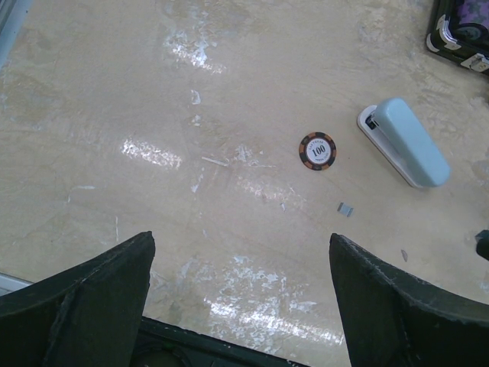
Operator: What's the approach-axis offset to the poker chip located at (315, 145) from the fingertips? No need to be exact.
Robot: About 0.18 m along the axis.
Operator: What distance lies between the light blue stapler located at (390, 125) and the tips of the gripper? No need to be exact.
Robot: About 0.22 m.
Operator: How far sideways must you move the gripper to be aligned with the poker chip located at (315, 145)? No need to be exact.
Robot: 0.07 m to the right, approximately.
